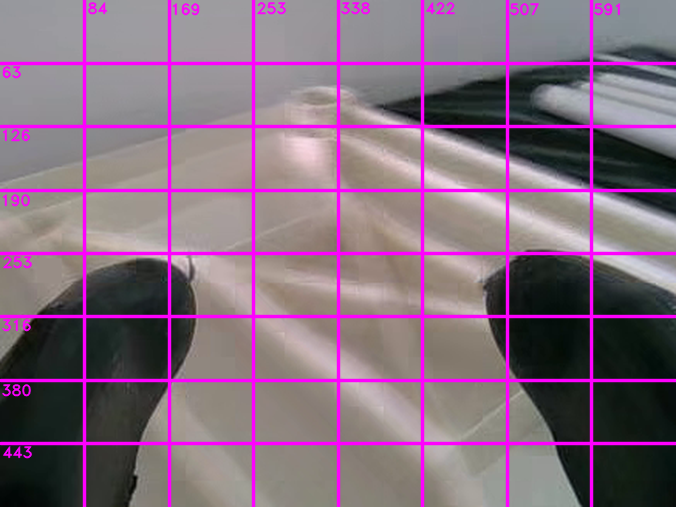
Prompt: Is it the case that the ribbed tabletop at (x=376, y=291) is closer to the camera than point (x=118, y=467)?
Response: nope

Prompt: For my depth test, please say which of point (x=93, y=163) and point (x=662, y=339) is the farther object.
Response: Point (x=93, y=163), by depth.

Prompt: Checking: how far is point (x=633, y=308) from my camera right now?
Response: About 2.9 in from the camera.

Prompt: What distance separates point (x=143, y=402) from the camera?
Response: Around 3.3 in.

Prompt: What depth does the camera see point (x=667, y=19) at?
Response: Maybe 32.8 in.

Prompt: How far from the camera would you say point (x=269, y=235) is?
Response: It's roughly 16.5 in from the lens.

